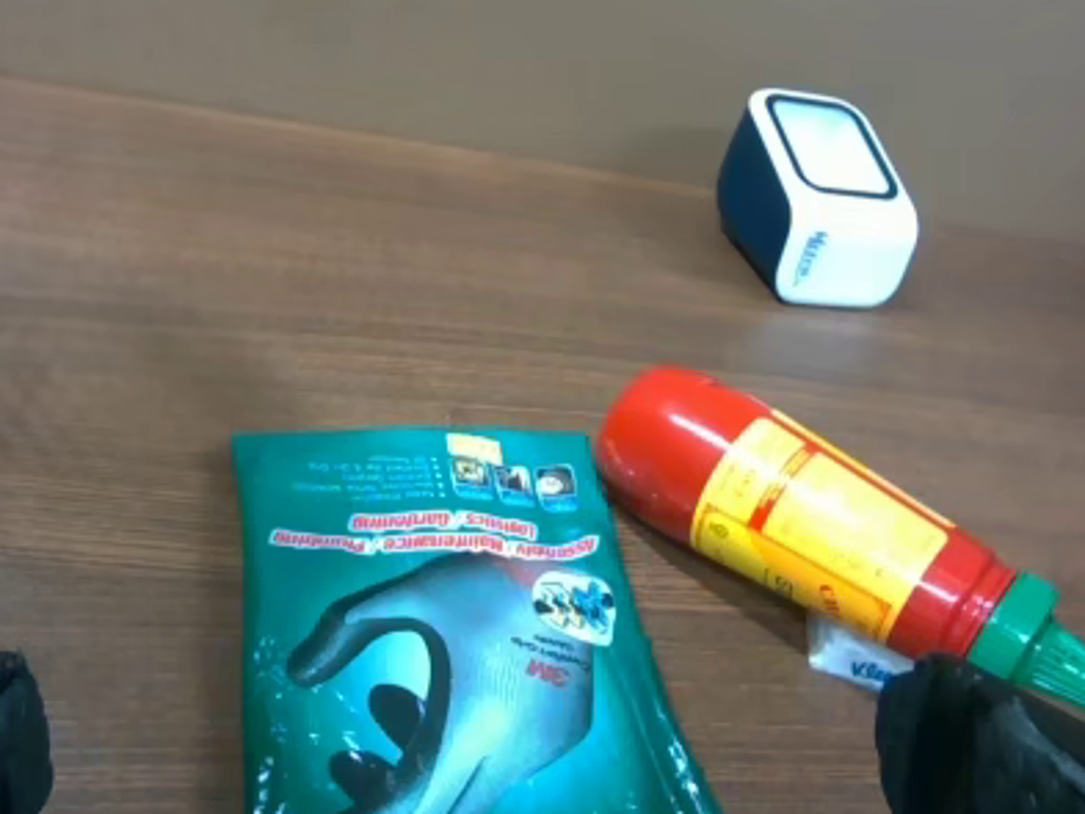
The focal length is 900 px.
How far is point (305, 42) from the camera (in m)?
0.56
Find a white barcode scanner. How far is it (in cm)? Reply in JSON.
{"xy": [815, 202], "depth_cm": 50.6}
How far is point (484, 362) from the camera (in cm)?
42.2
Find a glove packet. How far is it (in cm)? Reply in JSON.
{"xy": [465, 749], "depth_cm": 24.4}
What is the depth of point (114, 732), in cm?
24.6
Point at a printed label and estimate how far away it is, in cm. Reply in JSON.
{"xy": [802, 522], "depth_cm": 29.7}
